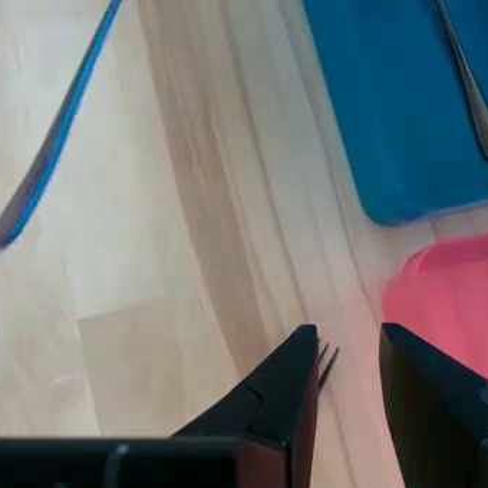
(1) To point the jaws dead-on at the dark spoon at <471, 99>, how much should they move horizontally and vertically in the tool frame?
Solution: right: 9.4 cm / up: 4.8 cm
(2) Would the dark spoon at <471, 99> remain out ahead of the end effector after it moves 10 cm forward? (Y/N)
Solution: Y
